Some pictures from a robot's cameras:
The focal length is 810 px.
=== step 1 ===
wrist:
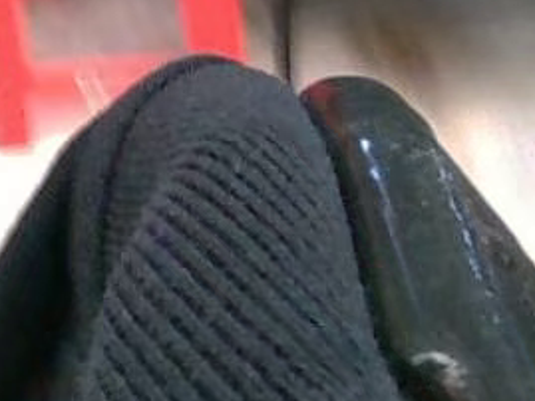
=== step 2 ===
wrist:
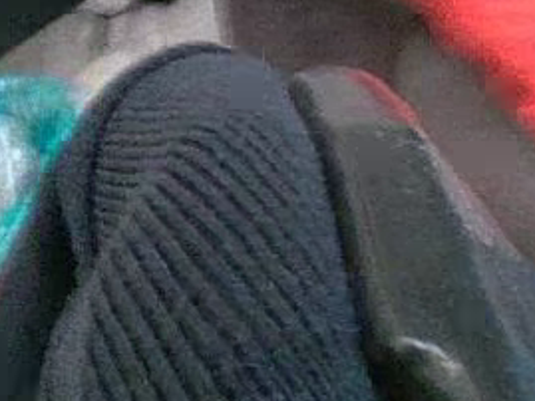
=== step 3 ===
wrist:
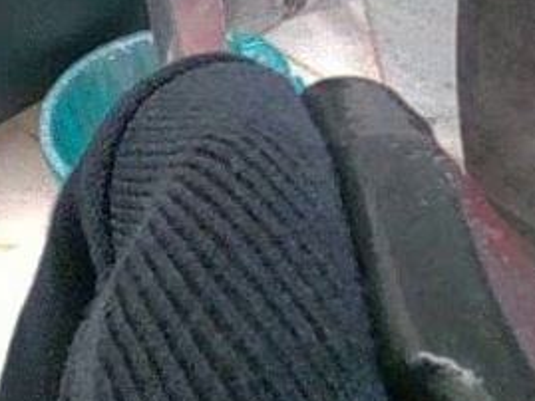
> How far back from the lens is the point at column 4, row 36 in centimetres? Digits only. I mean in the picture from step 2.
96.8
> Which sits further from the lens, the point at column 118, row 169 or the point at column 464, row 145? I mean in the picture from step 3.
point at column 464, row 145
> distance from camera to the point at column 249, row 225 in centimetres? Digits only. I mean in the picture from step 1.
6.1
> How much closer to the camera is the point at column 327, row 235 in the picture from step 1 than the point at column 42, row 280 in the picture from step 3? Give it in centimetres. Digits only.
2.3
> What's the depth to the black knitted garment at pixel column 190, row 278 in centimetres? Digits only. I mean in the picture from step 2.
5.7
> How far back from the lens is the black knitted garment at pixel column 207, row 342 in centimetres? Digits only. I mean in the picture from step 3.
5.7
